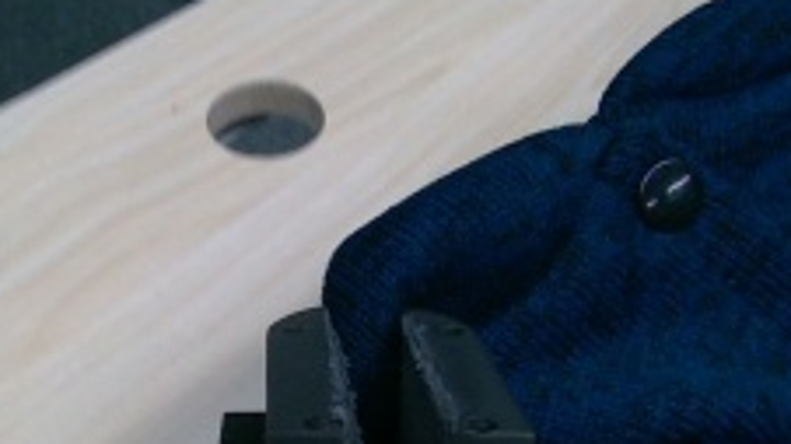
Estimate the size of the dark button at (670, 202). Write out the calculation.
Physical size ≈ 1.1 cm
Edges: (670, 159), (670, 228)
Size in the image = 228 - 159 = 69 px
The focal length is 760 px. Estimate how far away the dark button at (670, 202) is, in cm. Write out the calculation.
Depth = focal length * physical size / size in the image = 760 * 1.1 / 69 = 12.1 cm
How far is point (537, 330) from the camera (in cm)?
10.2
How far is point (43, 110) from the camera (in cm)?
32.7
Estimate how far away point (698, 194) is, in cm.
11.7
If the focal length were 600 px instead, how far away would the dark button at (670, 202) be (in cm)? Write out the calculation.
Depth = focal length * physical size / size in the image = 600 * 1.1 / 69 = 9.6 cm
